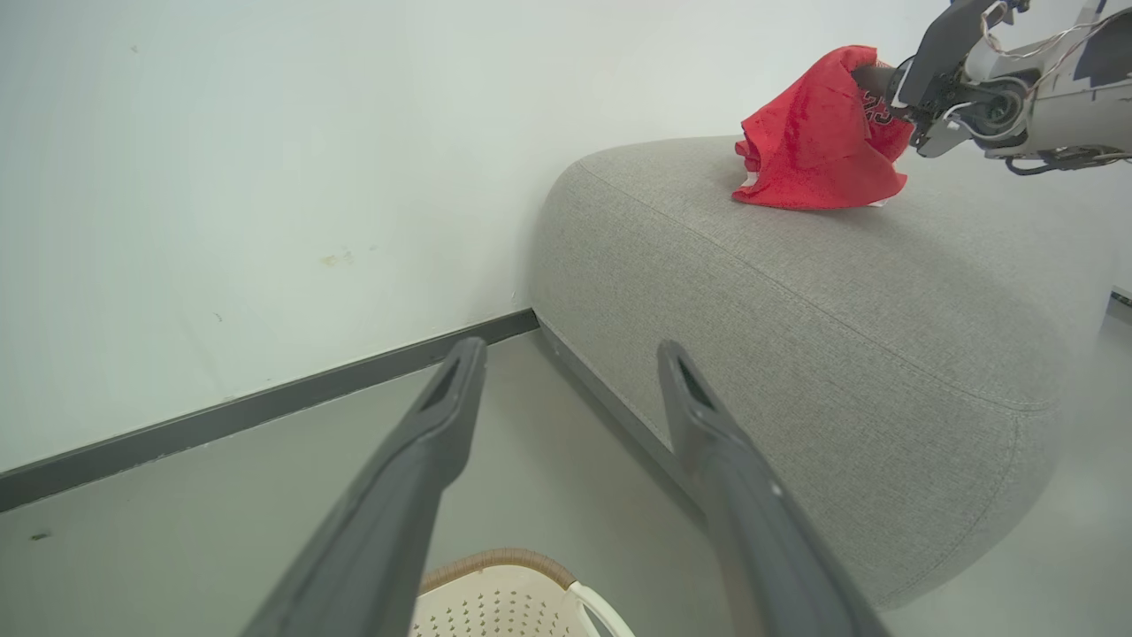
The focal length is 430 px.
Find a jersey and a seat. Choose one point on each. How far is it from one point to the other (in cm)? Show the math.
Jersey: at (814, 133), depth ~ 38.4 cm
Seat: at (795, 291), depth ~ 35.4 cm
Gap across the image ~ 15.3 cm
Depth gap = 38.4 - 35.4 = 3.0 cm
Distance = sqrt(gap across the image**2 + depth gap**2) = sqrt(15.3**2 + 3.0**2) = 15.6 cm
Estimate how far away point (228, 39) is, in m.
0.335
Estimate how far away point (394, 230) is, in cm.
51.8
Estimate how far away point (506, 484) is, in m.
0.530
